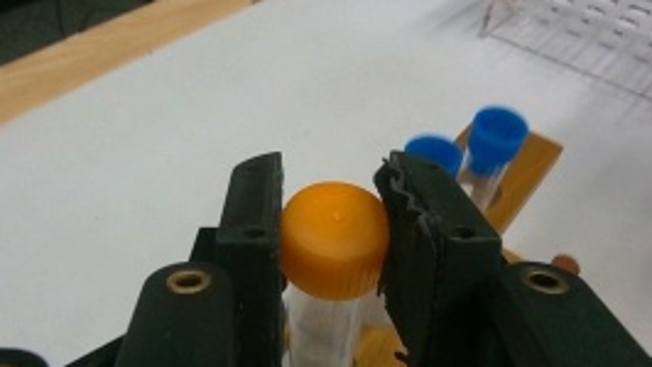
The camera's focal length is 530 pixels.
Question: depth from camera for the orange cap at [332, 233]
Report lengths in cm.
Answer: 8.5

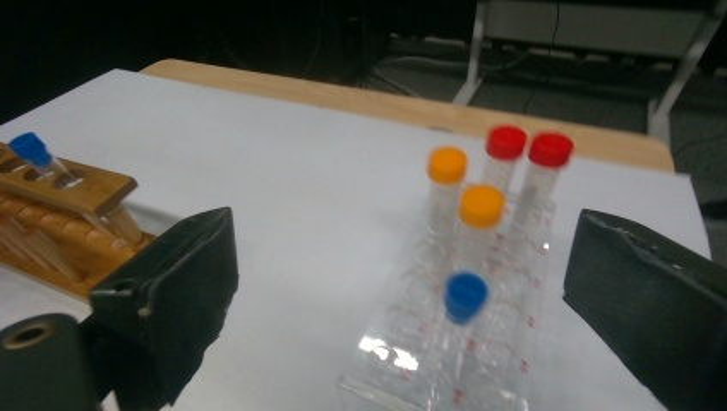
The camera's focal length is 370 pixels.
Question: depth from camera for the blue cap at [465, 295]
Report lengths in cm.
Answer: 14.6

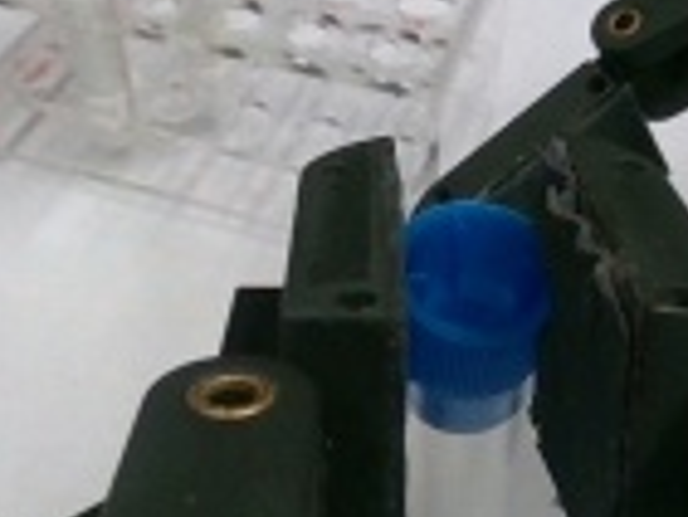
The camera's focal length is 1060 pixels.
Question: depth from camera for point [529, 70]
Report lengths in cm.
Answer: 39.0

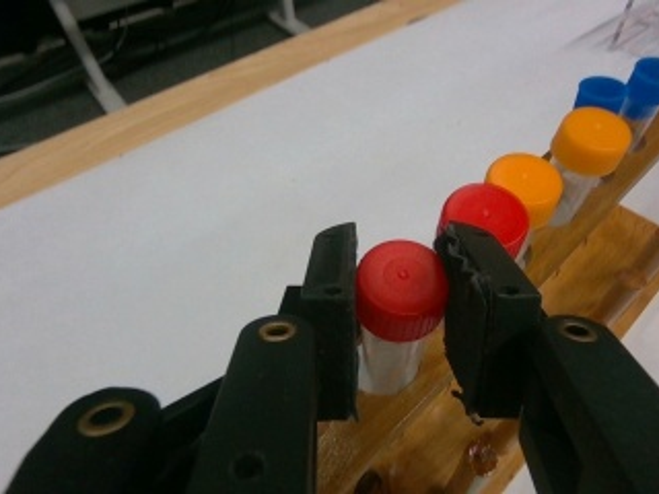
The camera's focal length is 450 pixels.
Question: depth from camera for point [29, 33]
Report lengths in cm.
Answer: 172.3

